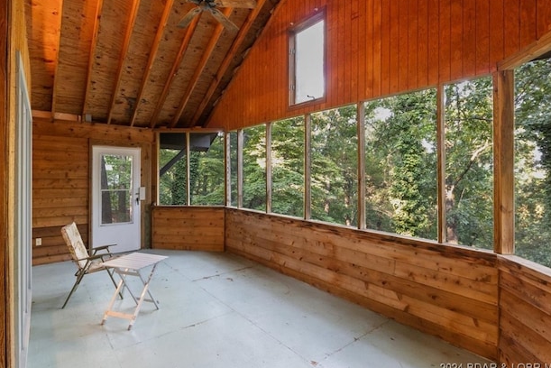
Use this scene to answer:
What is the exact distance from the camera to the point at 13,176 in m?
1.56

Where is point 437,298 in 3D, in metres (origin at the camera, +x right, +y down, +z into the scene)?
(1.54, 1.08, 2.67)

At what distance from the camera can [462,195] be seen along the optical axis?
3.43 m

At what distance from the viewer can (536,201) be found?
7.45 ft

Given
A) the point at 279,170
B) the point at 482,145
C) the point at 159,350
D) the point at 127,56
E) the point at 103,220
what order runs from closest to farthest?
the point at 159,350 → the point at 482,145 → the point at 127,56 → the point at 103,220 → the point at 279,170

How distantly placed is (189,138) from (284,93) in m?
2.59

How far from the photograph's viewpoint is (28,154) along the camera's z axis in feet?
10.4

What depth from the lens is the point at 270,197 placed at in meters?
4.84

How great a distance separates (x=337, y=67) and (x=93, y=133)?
4639mm

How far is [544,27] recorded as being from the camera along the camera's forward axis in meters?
2.08

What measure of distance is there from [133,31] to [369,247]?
441 centimetres

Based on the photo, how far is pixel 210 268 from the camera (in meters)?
4.67

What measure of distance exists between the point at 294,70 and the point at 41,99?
14.0ft

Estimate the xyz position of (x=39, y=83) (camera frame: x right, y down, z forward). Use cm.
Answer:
(-376, -160, 463)

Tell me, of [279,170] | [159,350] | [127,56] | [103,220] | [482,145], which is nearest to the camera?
[159,350]

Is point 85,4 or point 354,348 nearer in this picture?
point 354,348

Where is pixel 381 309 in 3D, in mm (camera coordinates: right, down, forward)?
(1169, 1392, 3123)

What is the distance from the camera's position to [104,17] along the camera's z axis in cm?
393

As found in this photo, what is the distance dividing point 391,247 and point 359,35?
2487 mm

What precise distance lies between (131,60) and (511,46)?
4.94 meters

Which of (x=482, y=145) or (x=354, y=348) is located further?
(x=482, y=145)

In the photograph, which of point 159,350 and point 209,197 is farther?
point 209,197

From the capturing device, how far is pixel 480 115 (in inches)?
129
